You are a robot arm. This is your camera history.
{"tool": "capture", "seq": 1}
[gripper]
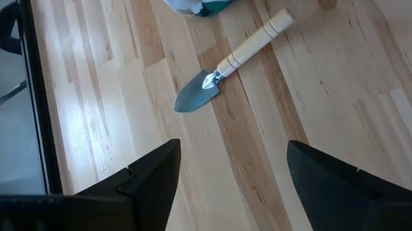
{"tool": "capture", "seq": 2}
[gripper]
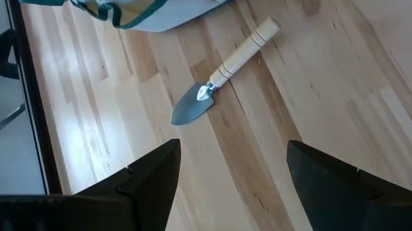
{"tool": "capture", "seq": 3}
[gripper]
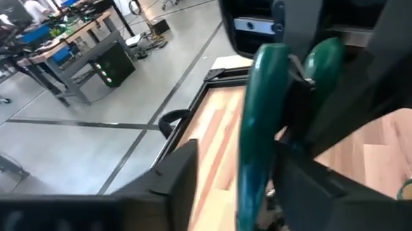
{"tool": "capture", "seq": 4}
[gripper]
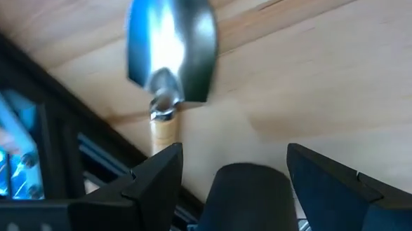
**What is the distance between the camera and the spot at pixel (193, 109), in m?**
0.145

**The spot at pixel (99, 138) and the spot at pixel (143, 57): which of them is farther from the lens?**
spot at pixel (99, 138)

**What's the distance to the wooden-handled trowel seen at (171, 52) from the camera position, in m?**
0.109

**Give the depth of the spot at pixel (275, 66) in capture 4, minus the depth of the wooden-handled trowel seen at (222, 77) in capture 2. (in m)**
-0.147

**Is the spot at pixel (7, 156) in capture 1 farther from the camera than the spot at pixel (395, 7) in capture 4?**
Yep.

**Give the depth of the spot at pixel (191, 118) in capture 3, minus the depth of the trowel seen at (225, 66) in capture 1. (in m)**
0.416

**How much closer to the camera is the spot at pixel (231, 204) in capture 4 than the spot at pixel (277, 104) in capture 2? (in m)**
0.088

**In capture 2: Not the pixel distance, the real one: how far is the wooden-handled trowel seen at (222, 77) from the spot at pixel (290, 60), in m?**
0.075

